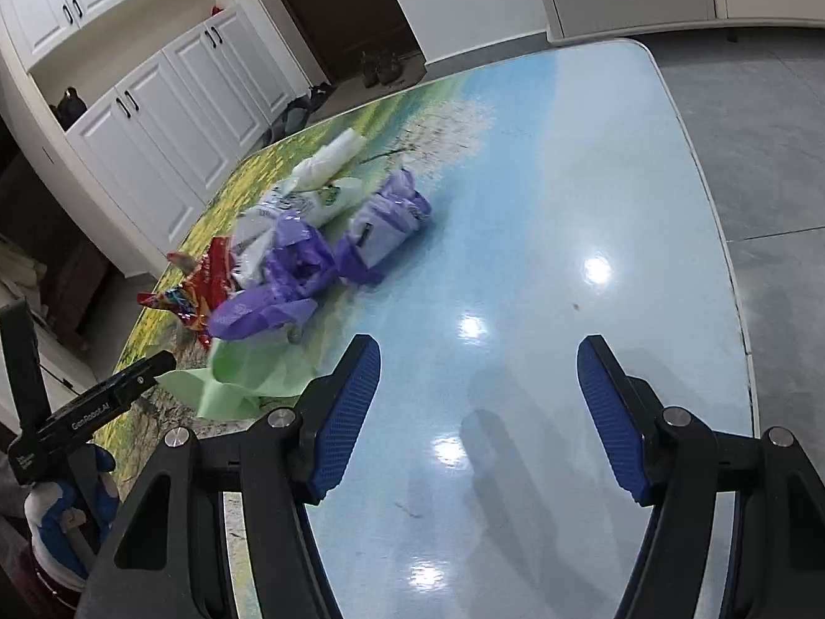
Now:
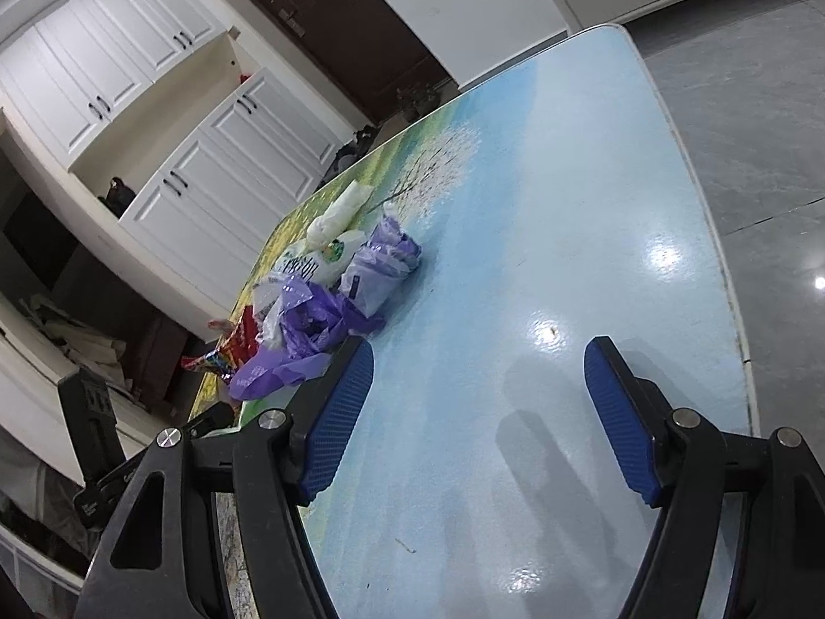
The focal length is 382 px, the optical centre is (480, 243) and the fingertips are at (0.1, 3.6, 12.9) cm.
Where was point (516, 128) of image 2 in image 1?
[535, 114]
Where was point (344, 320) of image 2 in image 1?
[339, 267]
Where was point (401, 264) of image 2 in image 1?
[414, 220]
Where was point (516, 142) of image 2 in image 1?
[534, 127]
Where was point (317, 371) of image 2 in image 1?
[305, 316]
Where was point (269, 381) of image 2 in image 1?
[254, 321]
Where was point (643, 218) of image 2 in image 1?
[658, 221]
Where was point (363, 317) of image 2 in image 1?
[364, 267]
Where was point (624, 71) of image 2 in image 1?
[648, 87]
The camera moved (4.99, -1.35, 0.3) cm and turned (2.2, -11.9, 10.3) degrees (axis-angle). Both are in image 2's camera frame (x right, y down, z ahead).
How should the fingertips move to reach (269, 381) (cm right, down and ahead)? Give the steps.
Match in image 1: (254, 321)
Lens distortion: too large to triangulate
Depth: about 17.4 cm
Right of the camera: about -11.4 cm
Down from the camera: about 7.4 cm
Offset = (right, down, depth) - fingertips = (-11.4, 7.4, 17.4) - (0.1, 3.6, 12.9) = (-11.5, 3.8, 4.5) cm
If I closed now, would that point be between the fingertips? no
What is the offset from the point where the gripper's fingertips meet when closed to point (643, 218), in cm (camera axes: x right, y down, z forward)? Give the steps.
Match in image 1: (658, 221)
Lens distortion: small
With the camera's turn undone = (658, 221) rotated by (-2.2, 11.9, -10.3) degrees = (759, 191)
Shift in x = 759 - 643 = 116 px
Pixels from centre = 759 - 480 = 279 px
Depth = (focal length * move right - pixels from centre * move ahead) / shift = (382 * 4.99 - 279 * 0.3) / 116 = (1906.18 - 83.7) / 116 = 1822.48 / 116 = 15.7 cm
Right of the camera: about 7.2 cm
Down from the camera: about -1.1 cm
Offset = (right, down, depth) - fingertips = (7.2, -1.1, 15.7) - (0.1, 3.6, 12.9) = (7.1, -4.7, 2.8) cm
If I closed now, would that point be between the fingertips? no
